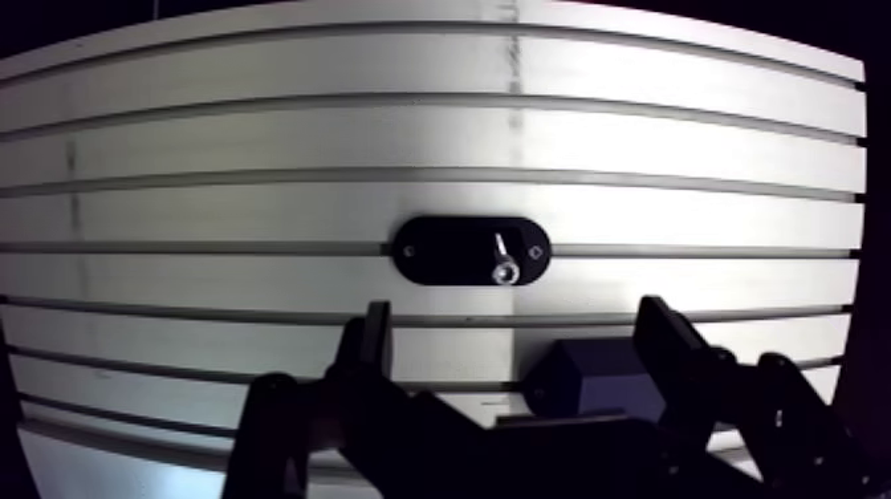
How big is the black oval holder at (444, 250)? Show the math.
True size: about 10.9 cm
Edge pixels: (386, 251), (552, 251)
Size in the image = 552 - 386 = 166 px
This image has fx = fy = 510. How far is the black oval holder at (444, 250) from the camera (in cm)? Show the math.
Distance from the camera = focal length * true size / size in the image = 510 * 10.9 / 166 = 33.5 cm
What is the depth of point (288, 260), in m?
0.344
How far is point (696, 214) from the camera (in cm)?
33.3
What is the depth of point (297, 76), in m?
0.323
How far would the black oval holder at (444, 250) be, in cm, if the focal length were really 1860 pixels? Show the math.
Distance from the camera = focal length * true size / size in the image = 1860 * 10.9 / 166 = 122.1 cm
